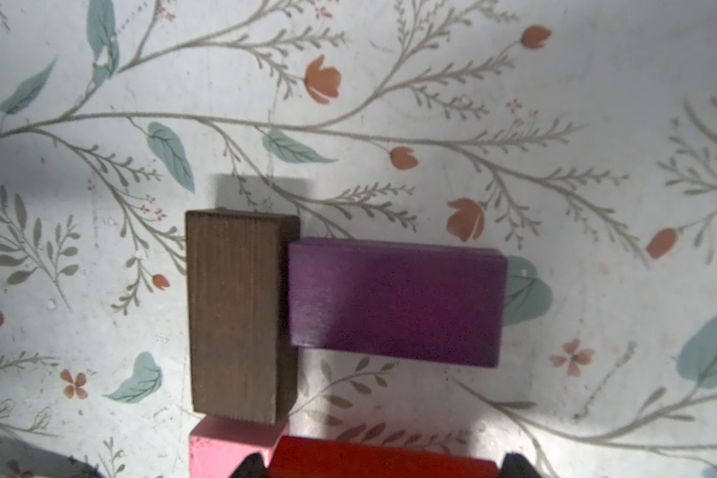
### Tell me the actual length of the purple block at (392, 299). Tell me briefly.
About 5.8cm, I think.

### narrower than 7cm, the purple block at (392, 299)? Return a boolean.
True

